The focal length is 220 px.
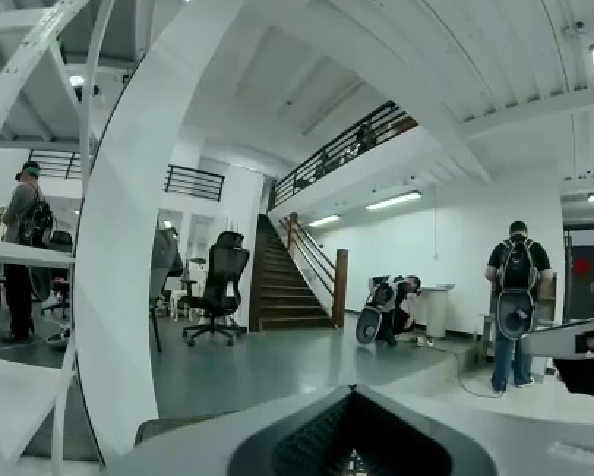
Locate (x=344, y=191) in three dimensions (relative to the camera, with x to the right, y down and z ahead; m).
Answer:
(0.861, -0.892, 4.085)

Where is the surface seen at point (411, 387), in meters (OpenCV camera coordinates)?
(0.892, 1.202, 1.353)

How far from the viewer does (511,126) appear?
1467 mm

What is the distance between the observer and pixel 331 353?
2.018 meters

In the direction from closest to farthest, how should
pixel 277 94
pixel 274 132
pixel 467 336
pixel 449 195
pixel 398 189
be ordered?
pixel 467 336 → pixel 449 195 → pixel 398 189 → pixel 277 94 → pixel 274 132

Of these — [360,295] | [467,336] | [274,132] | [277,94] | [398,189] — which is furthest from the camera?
[274,132]

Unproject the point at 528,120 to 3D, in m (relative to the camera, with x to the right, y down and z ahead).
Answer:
(2.027, -1.247, 1.285)

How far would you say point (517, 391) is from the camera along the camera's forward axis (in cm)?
117.6

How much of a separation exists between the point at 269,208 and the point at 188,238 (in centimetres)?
277.7

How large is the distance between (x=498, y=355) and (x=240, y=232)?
343.9 cm

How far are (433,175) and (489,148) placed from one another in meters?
1.071

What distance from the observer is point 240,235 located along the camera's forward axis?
2447 millimetres

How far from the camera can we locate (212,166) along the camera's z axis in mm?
7230

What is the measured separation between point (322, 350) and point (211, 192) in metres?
6.209

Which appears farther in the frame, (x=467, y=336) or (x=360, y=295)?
(x=360, y=295)

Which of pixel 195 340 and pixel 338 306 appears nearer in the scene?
pixel 195 340

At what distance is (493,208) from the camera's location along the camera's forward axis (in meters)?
2.520

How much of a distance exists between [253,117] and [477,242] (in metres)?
7.246

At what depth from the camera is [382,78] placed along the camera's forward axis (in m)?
1.539

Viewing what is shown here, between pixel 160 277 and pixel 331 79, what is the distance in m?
5.978

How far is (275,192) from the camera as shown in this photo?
25.039 ft

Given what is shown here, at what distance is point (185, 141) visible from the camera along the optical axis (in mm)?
6753

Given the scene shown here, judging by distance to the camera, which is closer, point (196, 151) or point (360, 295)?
point (360, 295)
